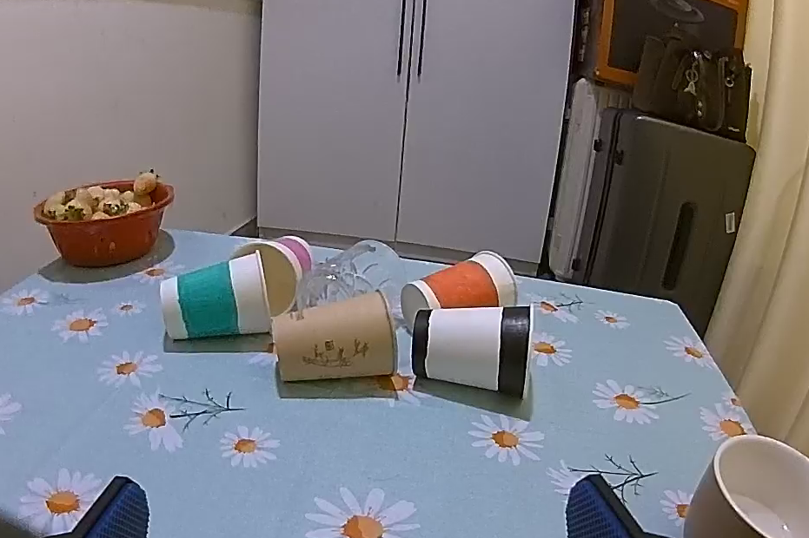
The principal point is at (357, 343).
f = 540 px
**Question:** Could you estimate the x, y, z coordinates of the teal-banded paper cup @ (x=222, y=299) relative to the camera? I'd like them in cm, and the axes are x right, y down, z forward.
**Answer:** (-10.9, -3.2, 43.7)

